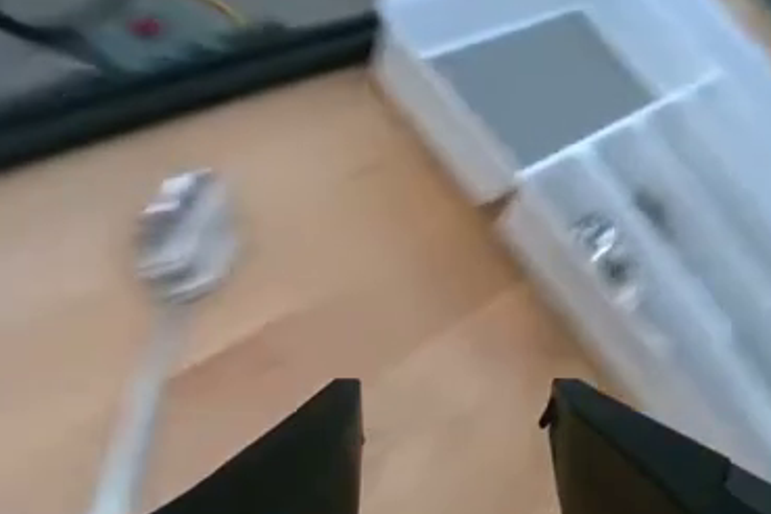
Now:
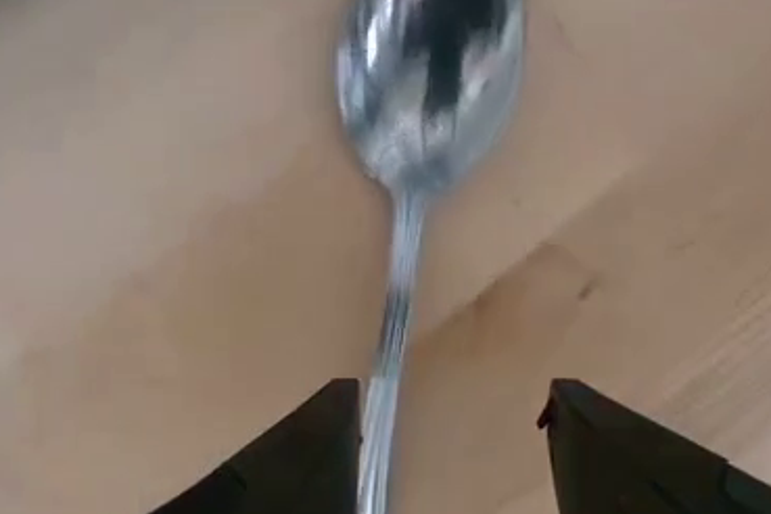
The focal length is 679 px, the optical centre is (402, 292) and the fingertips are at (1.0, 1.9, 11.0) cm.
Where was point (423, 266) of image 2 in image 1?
[176, 340]
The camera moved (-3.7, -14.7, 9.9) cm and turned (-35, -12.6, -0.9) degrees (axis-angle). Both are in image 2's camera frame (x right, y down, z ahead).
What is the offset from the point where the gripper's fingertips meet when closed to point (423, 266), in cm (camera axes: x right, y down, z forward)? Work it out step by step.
Same point in image 1: (176, 340)
Lens distortion: small
Corrected for the turn = (176, 340) rotated by (35, 12.6, 0.9) degrees = (318, -111)
Parallax in y = -111 - 266 = -377 px
Pixels from centre = -111 - 292 = -403 px
Depth = (focal length * move down - pixels from centre * move ahead) / parallax = (679 * (-14.7) - (-403) * 9.9) / (-377) = (-9981.3 - (-3989.7)) / (-377) = -5991.6 / (-377) = 15.9 cm
Right of the camera = (x - centre x) * depth / focal length = (423 - 402) * 15.9 / 679 = 0.5 cm
Down from the camera = (y - centre y) * depth / focal length = (266 - 292) * 15.9 / 679 = -0.6 cm
From the fingertips = (right, down, depth) - fingertips = (0.5, -0.6, 15.9) - (1.0, 1.9, 11.0) = (-0.5, -2.5, 4.9) cm
Between the fingers? no
